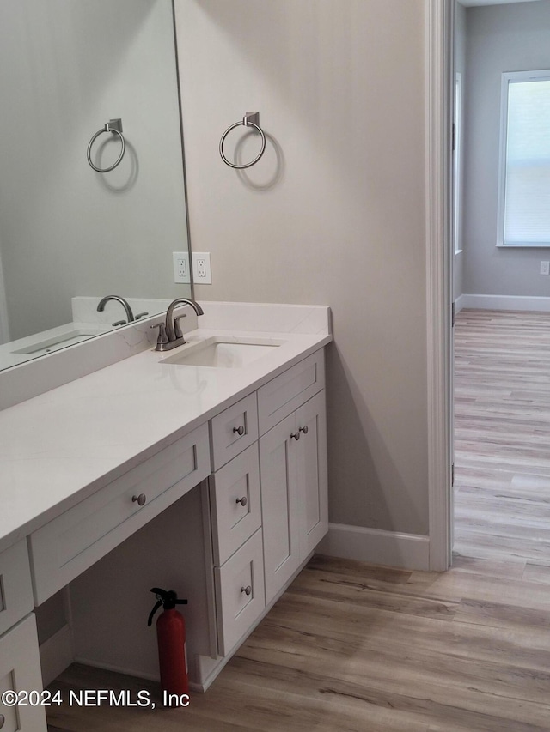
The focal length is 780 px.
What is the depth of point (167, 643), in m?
2.057
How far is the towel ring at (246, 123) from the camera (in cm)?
267.8
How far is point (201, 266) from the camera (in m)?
2.904
